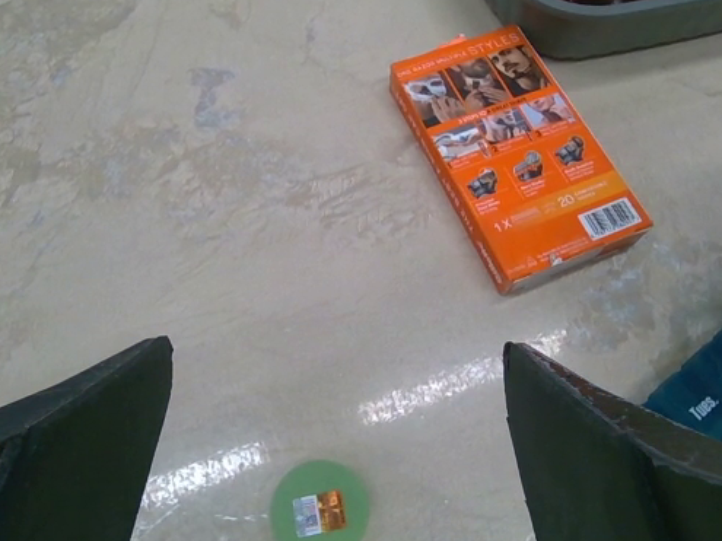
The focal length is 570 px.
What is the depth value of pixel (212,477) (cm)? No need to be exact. 31
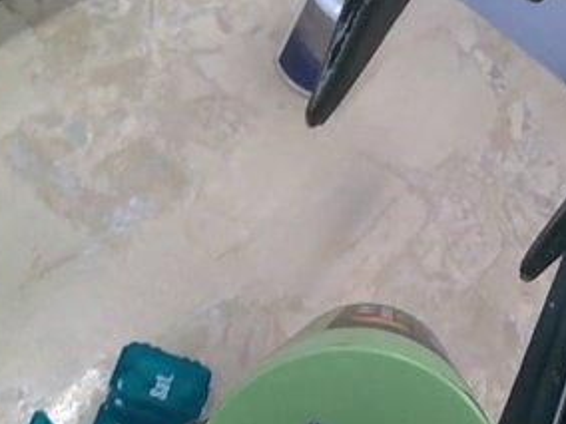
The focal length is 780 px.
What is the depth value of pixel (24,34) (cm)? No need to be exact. 45
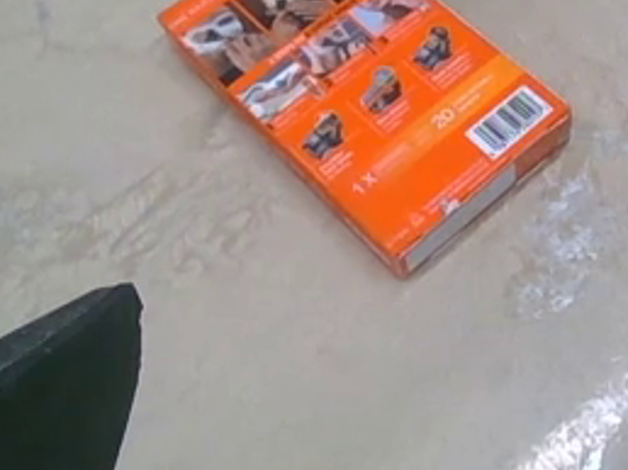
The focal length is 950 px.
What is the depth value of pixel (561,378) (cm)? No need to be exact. 36
